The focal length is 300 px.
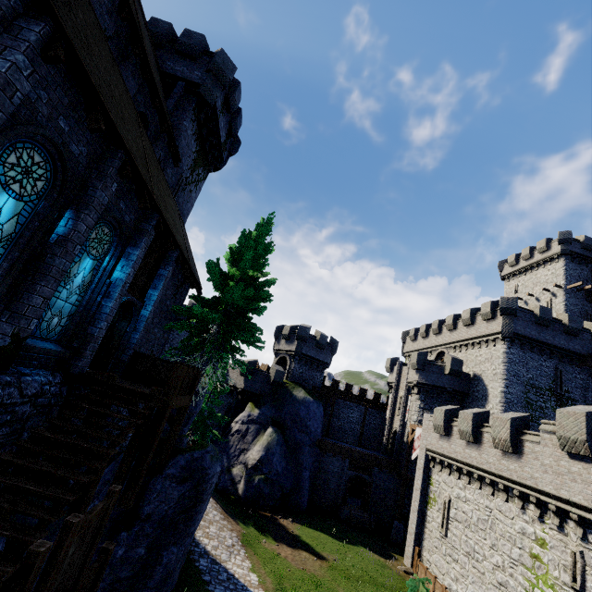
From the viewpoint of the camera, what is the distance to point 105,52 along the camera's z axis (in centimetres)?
820

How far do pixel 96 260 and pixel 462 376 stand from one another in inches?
1313

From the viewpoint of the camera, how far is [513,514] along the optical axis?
51.6 feet

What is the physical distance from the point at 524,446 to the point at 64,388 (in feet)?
68.6

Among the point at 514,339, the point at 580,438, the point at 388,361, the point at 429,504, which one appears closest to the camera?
the point at 580,438

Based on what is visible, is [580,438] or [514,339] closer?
[580,438]

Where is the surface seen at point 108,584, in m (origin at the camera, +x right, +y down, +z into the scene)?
(-6.22, 9.57, 9.83)

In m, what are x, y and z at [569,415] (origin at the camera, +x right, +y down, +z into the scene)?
(12.53, 5.49, 13.57)

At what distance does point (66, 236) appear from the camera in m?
6.99

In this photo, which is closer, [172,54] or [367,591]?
[367,591]

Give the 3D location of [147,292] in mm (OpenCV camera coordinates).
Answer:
(-6415, -140, 12789)

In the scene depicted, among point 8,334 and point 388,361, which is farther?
point 388,361

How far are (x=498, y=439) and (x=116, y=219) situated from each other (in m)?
21.6

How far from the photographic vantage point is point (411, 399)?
3319 centimetres

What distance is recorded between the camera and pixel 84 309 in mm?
8953

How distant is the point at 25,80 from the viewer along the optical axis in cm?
491

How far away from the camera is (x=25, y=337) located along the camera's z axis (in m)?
6.56

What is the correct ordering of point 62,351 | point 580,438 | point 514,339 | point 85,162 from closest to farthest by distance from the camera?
point 85,162
point 62,351
point 580,438
point 514,339

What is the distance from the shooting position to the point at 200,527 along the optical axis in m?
18.0

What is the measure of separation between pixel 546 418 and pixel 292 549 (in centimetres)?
2394

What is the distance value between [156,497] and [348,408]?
1220 inches

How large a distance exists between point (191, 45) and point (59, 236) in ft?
60.5

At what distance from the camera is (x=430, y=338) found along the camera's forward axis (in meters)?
40.2
